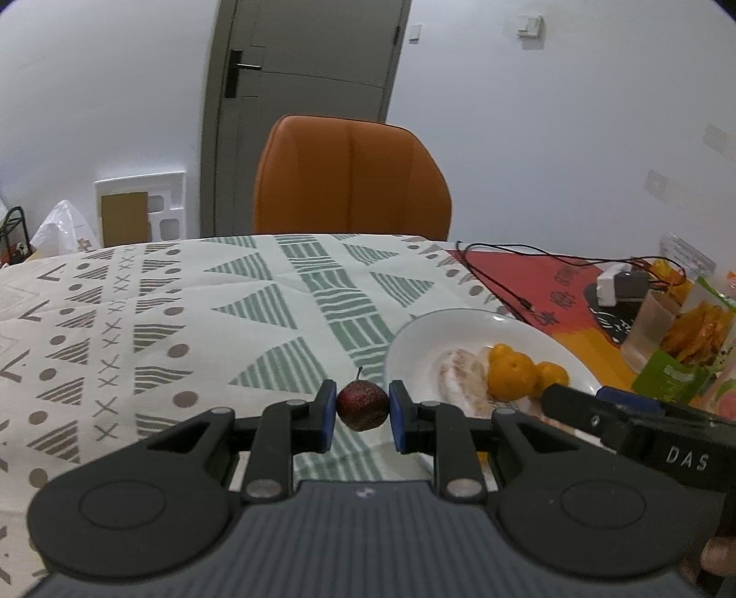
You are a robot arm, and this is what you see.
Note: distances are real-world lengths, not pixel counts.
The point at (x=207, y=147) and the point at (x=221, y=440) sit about 1520mm from each other.
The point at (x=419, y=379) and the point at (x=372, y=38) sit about 1616mm from each other.
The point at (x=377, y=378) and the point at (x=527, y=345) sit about 144mm from each other.
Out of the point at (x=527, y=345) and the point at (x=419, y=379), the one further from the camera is the point at (x=527, y=345).
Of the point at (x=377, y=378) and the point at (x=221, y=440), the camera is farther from the point at (x=377, y=378).
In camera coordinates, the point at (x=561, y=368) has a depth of 250mm.
